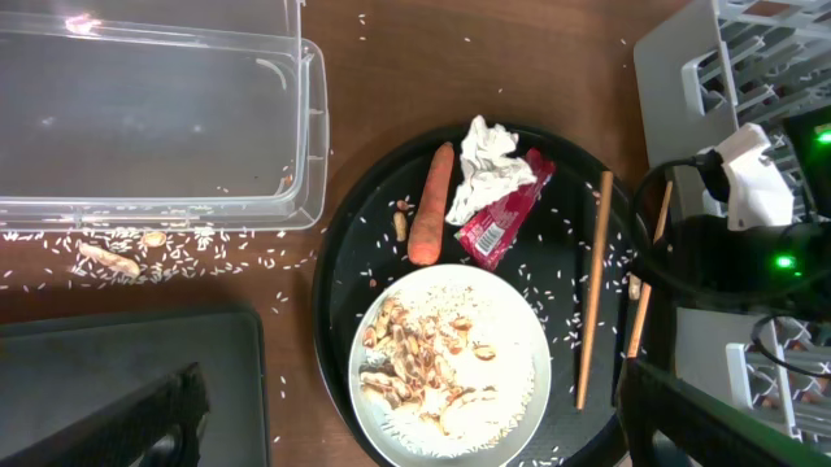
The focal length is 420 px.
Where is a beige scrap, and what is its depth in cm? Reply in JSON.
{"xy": [122, 265], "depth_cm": 35.3}
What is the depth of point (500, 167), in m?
0.411
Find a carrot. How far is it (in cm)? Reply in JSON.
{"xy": [429, 225], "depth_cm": 38.5}
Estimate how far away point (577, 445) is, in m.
0.407
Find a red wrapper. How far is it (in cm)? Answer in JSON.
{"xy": [486, 235], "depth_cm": 41.5}
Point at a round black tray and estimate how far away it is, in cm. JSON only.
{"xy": [578, 436], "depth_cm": 40.9}
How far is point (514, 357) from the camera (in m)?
0.400
